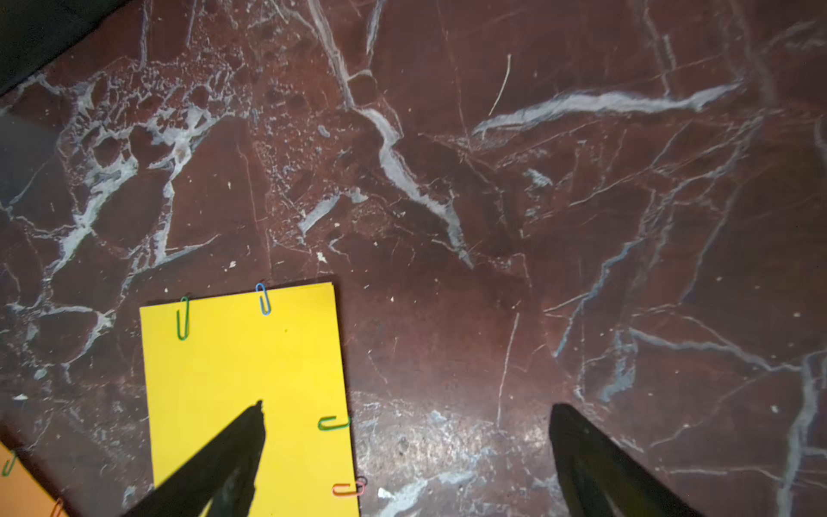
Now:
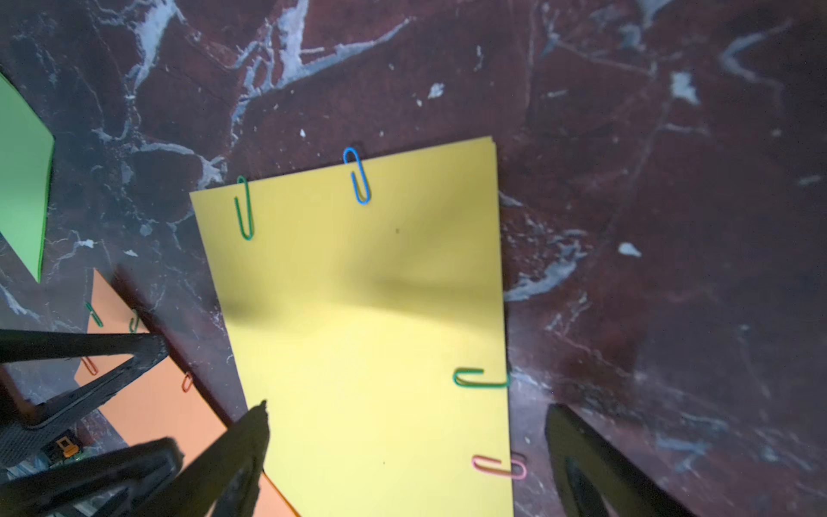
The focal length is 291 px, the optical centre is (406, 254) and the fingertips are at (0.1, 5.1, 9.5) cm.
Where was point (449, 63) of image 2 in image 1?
[237, 252]
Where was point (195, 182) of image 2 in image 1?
[90, 329]
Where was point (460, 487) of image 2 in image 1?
[325, 511]
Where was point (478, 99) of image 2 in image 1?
[250, 267]
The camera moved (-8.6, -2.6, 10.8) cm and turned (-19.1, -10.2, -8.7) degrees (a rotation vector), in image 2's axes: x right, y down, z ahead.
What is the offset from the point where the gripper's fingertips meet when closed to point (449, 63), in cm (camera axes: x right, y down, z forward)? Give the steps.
Same point in image 1: (237, 252)
Lens distortion: small
With the camera's turn undone = (237, 252) rotated by (19.1, 10.2, 8.7) degrees = (301, 133)
Shift in x = 301 - 449 = -148 px
Pixels from centre = 301 - 406 = -105 px
Depth = (focal length * move right - pixels from centre * move ahead) / shift = (291 * (-8.6) - (-105) * 10.8) / (-148) = (-2502.6 - (-1134)) / (-148) = -1368.6 / (-148) = 9.2 cm
Right of the camera: about 1.4 cm
Down from the camera: about -5.7 cm
From the fingertips = (right, down, depth) - fingertips = (1.4, -5.7, 9.2) - (0.1, 5.1, 9.5) = (1.3, -10.8, -0.3) cm
If I closed now, would that point be between the fingertips? no
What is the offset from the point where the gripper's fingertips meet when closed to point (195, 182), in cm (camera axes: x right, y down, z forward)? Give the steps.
Same point in image 1: (90, 329)
Lens distortion: small
With the camera's turn undone = (90, 329) rotated by (19.1, 10.2, 8.7) degrees = (186, 189)
Shift in x = 186 - 195 = -9 px, too small to triangulate
Depth: about 15.0 cm
Right of the camera: about -10.9 cm
Down from the camera: about -3.5 cm
From the fingertips = (right, down, depth) - fingertips = (-10.9, -3.5, 15.0) - (0.1, 5.1, 9.5) = (-11.0, -8.6, 5.5) cm
If I closed now, would that point be between the fingertips? no
